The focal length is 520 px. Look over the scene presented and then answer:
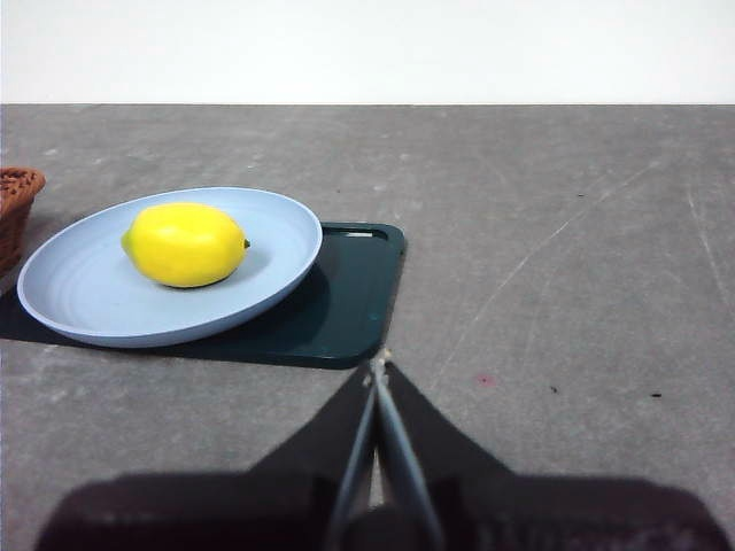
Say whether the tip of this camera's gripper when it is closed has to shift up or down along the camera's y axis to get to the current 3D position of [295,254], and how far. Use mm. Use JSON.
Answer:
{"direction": "up", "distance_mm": 44}

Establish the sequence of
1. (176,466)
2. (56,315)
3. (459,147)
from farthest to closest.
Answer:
(459,147), (56,315), (176,466)

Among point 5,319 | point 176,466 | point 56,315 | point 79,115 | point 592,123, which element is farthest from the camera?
point 79,115

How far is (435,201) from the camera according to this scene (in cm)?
47.6

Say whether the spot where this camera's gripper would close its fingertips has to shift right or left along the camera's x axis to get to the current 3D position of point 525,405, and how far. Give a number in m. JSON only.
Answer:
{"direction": "right", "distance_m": 0.078}

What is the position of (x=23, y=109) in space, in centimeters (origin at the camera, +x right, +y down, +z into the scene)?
(-52.8, -24.6, 77.5)

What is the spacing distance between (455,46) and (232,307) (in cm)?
50.4

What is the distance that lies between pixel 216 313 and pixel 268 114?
1.490 ft

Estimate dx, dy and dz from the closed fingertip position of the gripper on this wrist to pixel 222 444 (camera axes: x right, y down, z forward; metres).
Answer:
(-0.079, 0.057, 0.139)

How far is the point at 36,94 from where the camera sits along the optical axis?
2.594ft

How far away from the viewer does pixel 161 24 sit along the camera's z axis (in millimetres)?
713

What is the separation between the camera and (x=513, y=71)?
0.69 metres

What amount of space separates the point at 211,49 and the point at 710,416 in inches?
28.31

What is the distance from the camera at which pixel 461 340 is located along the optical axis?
1.049 ft

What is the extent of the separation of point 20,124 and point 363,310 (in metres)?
0.65

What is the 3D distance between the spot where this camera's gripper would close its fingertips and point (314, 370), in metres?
0.19

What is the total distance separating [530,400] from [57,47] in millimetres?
817

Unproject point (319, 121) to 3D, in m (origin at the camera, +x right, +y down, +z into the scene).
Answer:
(-0.075, -0.202, 0.683)

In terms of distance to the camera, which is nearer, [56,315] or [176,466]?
[176,466]

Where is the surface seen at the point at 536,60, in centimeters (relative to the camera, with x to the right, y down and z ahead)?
(20.8, -27.7, 67.5)

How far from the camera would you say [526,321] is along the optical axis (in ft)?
1.09

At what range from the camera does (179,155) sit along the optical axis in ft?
1.96

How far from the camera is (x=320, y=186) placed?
0.51 m

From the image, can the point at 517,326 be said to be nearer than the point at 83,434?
No

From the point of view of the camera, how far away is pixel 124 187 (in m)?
0.53

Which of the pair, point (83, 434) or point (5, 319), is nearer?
point (83, 434)

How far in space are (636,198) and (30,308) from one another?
472 mm
